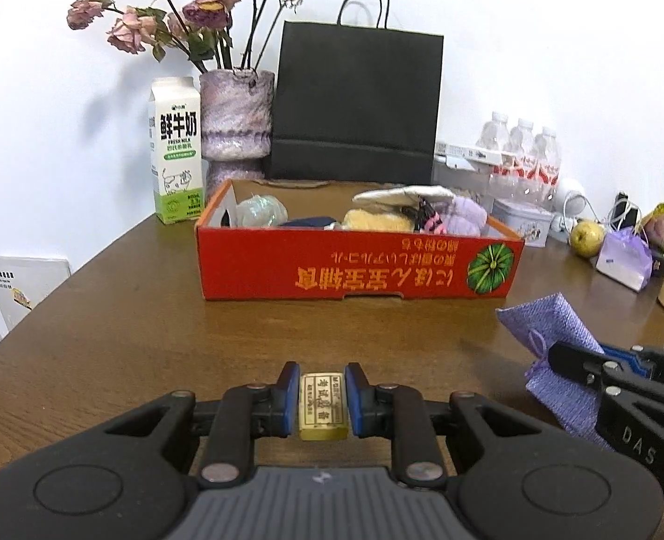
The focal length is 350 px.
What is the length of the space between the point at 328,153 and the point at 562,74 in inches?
21.64

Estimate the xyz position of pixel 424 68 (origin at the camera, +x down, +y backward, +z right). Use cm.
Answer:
(-30.6, -45.3, 14.1)

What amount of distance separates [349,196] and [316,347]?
0.990 feet

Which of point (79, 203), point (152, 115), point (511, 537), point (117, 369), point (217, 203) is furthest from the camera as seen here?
point (79, 203)

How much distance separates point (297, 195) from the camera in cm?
49.7

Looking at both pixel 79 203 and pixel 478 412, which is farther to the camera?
pixel 79 203

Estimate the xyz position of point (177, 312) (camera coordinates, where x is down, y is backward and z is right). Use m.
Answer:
(0.037, -0.285, -0.136)

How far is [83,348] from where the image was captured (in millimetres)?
224

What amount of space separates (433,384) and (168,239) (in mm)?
385

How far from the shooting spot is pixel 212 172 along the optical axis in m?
0.533

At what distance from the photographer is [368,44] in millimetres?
449

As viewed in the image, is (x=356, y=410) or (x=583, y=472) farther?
(x=356, y=410)

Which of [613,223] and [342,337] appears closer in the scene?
[342,337]

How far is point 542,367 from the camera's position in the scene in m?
0.183

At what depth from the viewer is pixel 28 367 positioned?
0.190 m

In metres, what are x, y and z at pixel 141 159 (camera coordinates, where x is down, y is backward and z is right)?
(-0.233, -0.615, -0.388)

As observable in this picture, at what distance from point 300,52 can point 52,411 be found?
0.534 m

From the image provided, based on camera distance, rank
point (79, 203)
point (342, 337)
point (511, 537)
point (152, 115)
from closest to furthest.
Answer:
1. point (511, 537)
2. point (342, 337)
3. point (152, 115)
4. point (79, 203)

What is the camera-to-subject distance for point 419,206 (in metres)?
0.371

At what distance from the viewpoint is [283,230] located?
0.284m

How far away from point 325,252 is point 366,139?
28.6 centimetres

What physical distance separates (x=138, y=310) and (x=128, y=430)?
0.800 feet

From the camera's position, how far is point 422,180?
1.727 feet
